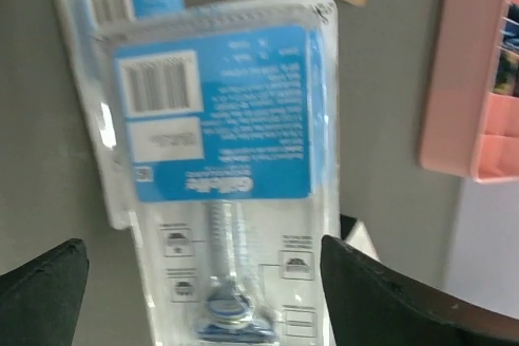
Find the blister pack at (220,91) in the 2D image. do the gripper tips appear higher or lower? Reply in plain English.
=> The gripper tips are lower in the 2D image.
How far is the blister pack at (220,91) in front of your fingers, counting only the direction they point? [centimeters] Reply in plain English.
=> The along-axis distance from the fingertips to the blister pack at (220,91) works out to 5.8 cm.
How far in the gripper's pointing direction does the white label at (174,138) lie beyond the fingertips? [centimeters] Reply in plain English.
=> Along the tool axis, the white label at (174,138) sits beyond the tool tip by 5.1 cm.
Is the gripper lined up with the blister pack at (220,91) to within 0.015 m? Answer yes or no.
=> No.
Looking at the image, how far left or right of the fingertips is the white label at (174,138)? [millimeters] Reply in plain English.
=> With respect to the gripper tips, the lateral displacement of the white label at (174,138) is 12 mm to the left.
